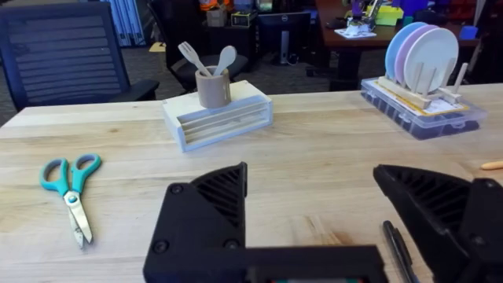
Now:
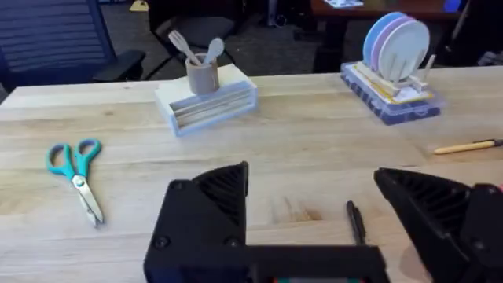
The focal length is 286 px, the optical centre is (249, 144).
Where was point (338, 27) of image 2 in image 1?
[352, 56]
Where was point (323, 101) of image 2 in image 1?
[344, 117]
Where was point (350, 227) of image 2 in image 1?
[391, 253]
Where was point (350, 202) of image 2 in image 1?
[387, 222]
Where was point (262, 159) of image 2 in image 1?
[279, 175]
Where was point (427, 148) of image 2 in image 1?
[471, 163]
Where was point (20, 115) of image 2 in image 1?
[23, 133]
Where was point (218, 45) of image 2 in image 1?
[230, 52]
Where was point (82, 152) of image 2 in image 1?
[79, 168]
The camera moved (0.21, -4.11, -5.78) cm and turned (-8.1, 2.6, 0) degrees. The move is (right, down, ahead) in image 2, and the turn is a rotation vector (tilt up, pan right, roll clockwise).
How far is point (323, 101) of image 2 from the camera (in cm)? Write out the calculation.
Same point in image 1: (344, 117)
Lens distortion: small
Without the rotation = (344, 117) rotated by (8.1, -2.6, 0) degrees = (332, 76)
Parallax in y = 76 − 101 = -25 px
Pixels from centre = 76 − 144 = -68 px
Depth = (focal length × move down − pixels from centre × move ahead) ÷ parallax = (286 × (-4.11) − (-68) × (-5.78)) ÷ (-25) = (-1175.46 − 393.04) ÷ (-25) = -1568.5 ÷ (-25) = 62.7 cm
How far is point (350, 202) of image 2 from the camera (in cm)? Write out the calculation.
Same point in image 1: (387, 222)
Lens distortion: small
Without the rotation = (387, 222) rotated by (8.1, -2.6, 0) degrees = (368, 179)
Parallax in y = 179 − 202 = -23 px
Pixels from centre = 179 − 144 = 35 px
Depth = (focal length × move down − pixels from centre × move ahead) ÷ parallax = (286 × (-4.11) − 35 × (-5.78)) ÷ (-23) = (-1175.46 − (-202.3)) ÷ (-23) = -973.16 ÷ (-23) = 42.3 cm
